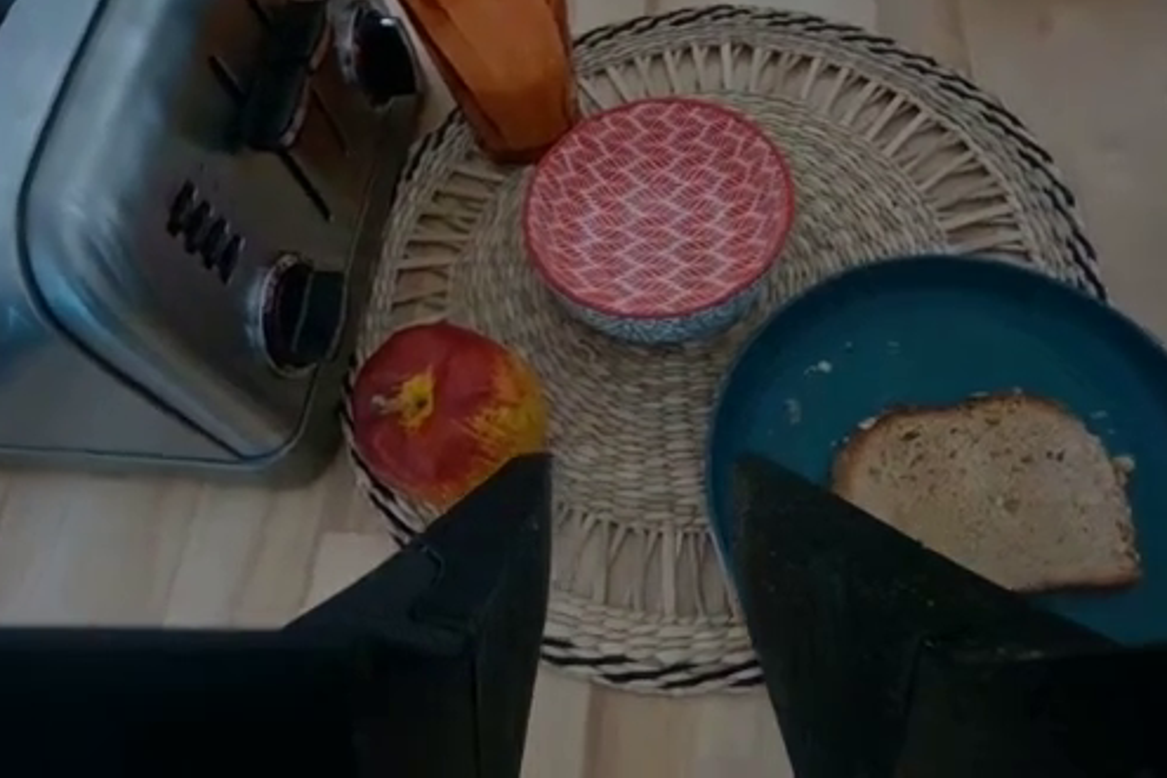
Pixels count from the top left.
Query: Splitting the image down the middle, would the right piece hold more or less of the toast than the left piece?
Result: More.
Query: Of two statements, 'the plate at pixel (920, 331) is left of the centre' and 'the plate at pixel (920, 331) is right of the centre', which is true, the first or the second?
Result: The second.
